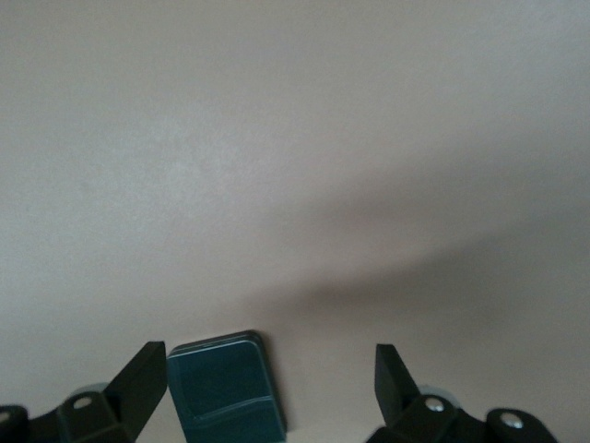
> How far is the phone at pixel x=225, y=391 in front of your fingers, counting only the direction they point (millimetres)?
approx. 80 mm
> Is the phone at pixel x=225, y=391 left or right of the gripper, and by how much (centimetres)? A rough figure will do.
4 cm left
